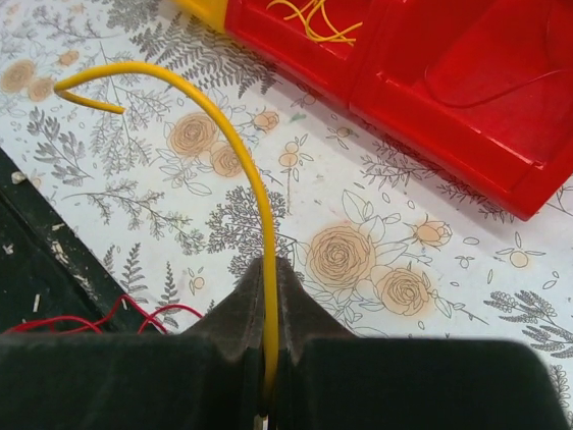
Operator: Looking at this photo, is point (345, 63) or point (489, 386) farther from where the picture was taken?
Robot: point (345, 63)
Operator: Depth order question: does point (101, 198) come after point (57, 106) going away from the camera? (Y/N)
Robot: N
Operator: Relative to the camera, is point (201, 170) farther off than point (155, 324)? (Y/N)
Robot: Y
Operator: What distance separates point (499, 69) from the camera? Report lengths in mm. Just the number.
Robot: 269
